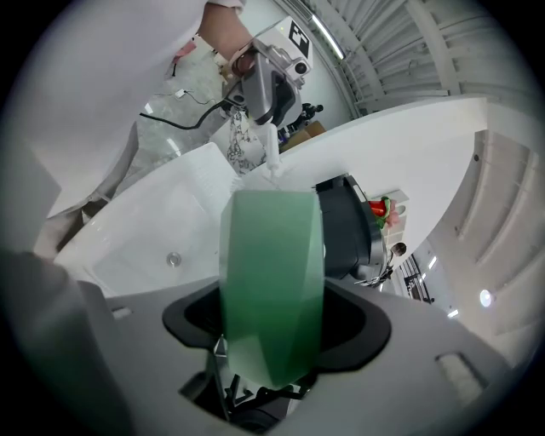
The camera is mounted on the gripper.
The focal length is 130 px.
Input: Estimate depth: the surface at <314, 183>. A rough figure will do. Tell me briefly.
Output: Approximately 77 cm.
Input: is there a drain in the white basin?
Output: yes, there's a round drain at the bottom of the basin.
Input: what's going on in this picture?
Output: a fisheye view from a gripper shows a green block-like object between its dark fingers, above a white sink and counter, with a person's hand on another device nearby.
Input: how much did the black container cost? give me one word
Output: unknown
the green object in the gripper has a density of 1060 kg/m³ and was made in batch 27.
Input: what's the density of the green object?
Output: 1060 kg/m³
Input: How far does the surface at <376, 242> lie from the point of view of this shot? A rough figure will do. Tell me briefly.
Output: Approximately 41 cm.
